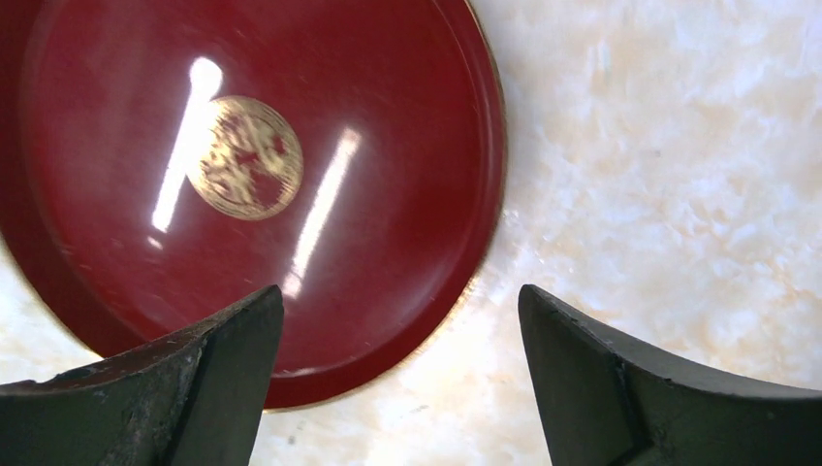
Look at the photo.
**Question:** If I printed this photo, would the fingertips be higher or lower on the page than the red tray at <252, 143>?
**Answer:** lower

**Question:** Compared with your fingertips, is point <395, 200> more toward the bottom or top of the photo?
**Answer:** top

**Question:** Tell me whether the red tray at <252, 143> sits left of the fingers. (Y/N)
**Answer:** Y

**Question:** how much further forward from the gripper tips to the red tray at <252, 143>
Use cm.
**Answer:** 12.0

